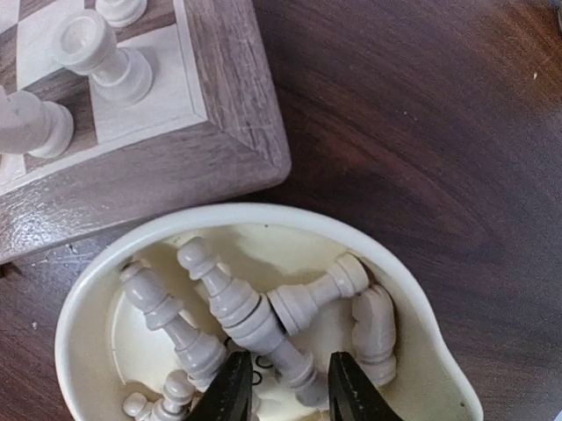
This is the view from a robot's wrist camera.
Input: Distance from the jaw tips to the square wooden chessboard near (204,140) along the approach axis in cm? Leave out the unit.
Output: 1.7
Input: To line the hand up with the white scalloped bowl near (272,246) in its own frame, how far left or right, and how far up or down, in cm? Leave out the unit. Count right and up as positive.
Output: [-0.6, 3.9]
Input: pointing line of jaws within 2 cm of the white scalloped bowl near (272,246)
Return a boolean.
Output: false
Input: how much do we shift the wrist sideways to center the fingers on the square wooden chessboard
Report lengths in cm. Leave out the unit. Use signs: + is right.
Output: -2.4
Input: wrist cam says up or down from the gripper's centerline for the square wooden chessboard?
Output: up
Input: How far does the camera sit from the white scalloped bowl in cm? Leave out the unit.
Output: 9.2
